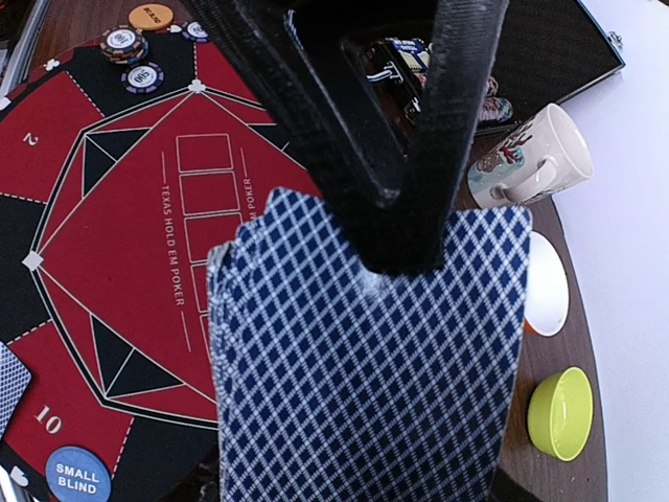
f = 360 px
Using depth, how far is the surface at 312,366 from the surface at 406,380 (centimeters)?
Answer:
It's about 1.8 centimeters.
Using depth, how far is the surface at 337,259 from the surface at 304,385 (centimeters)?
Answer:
It's about 2.5 centimeters.
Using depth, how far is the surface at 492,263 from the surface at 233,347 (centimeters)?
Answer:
It's about 5.1 centimeters.
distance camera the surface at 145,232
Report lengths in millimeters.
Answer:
It's 234 millimeters away.
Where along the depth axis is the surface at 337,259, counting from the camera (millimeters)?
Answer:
It's about 69 millimeters away.
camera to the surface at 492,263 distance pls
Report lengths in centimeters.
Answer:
I'd say 6.1 centimeters.
